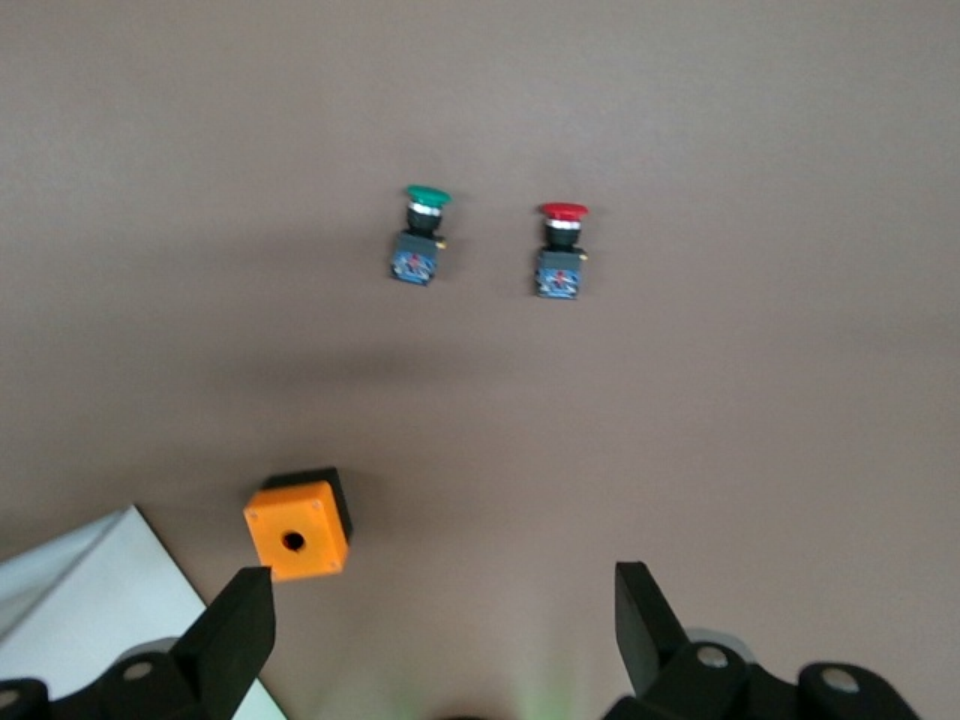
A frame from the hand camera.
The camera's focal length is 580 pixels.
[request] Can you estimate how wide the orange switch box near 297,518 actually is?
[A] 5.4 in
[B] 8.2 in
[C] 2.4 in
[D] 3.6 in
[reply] D
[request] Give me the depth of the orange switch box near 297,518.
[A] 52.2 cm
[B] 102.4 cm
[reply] A
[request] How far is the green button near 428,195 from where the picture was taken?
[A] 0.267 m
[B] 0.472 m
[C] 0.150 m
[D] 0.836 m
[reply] B
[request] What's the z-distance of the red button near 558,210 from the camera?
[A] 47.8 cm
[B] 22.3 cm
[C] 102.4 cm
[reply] A
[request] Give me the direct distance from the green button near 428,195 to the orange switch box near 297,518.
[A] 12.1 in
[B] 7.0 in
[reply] A
